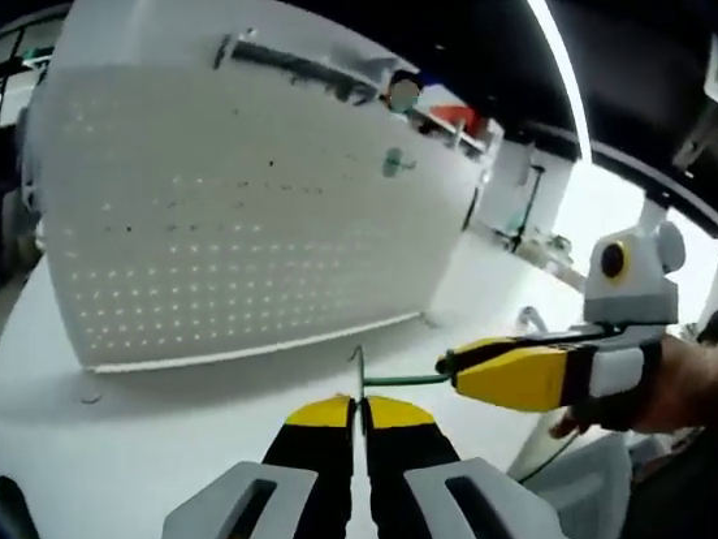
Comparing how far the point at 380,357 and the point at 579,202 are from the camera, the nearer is the point at 380,357.
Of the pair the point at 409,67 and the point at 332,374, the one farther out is the point at 409,67.
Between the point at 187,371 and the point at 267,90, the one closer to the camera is the point at 267,90.
